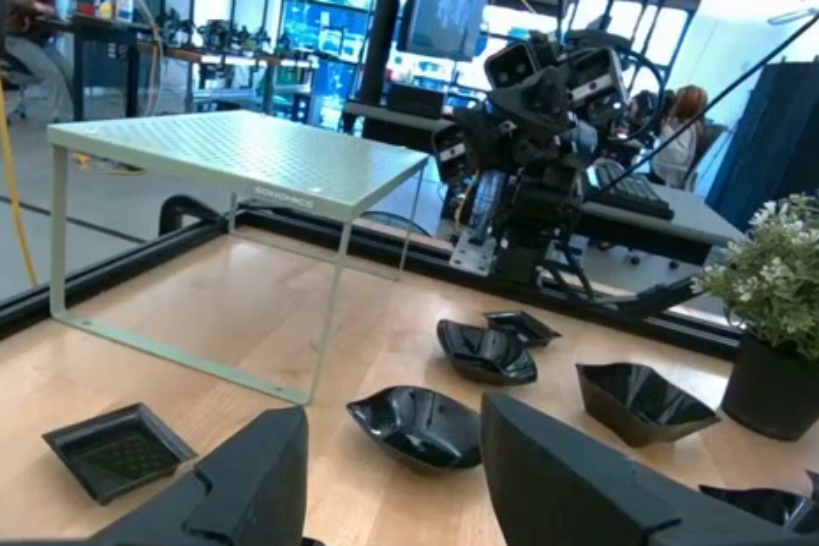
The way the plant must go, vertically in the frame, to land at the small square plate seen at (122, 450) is down.
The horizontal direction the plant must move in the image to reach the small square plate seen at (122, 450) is left.
